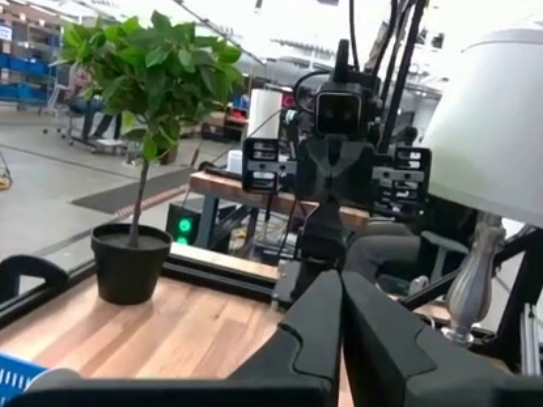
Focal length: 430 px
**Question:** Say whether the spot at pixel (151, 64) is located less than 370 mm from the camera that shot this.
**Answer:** No

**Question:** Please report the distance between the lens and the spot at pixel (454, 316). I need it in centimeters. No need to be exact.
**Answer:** Approx. 59 cm

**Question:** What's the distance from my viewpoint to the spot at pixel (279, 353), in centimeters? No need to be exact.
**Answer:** Approx. 6 cm

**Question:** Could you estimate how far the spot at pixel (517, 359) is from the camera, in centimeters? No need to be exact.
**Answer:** Approx. 69 cm

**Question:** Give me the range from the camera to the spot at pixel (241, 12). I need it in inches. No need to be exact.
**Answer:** Approx. 208 in

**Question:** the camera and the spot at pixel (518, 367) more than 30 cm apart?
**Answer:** Yes

